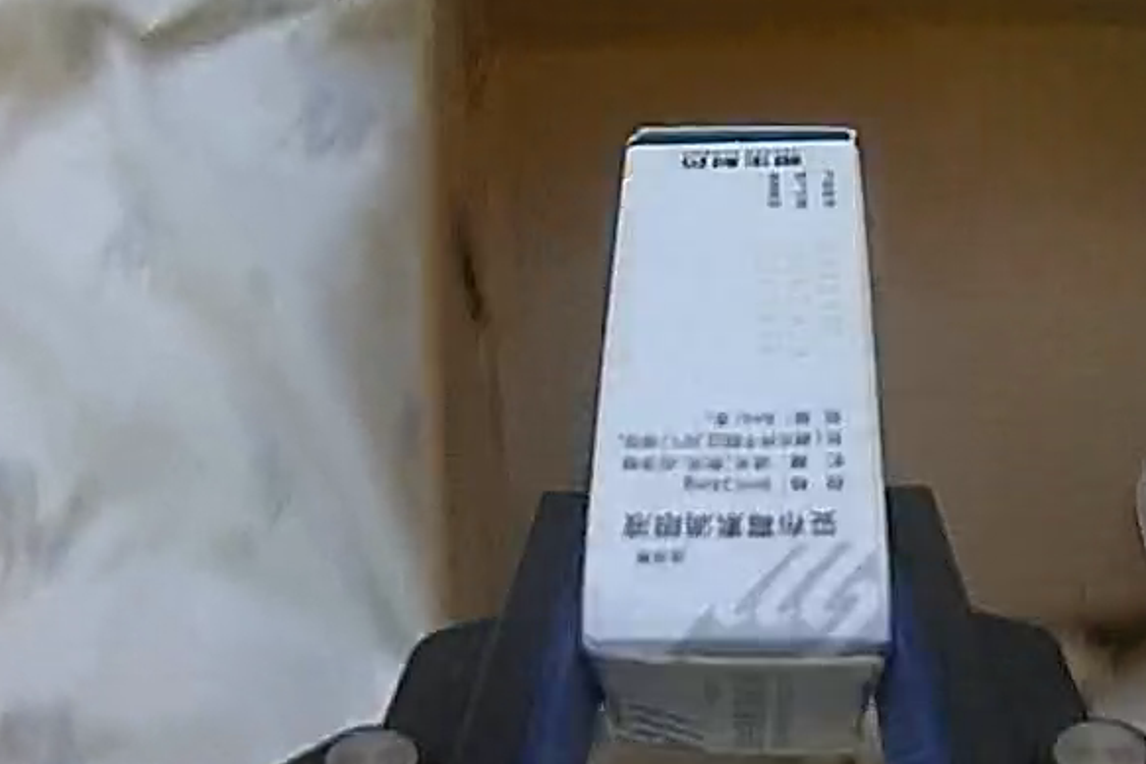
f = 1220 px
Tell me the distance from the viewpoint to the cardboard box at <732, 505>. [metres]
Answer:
Its depth is about 0.107 metres.
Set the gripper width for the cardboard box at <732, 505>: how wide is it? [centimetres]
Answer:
Looks like 2.7 centimetres.
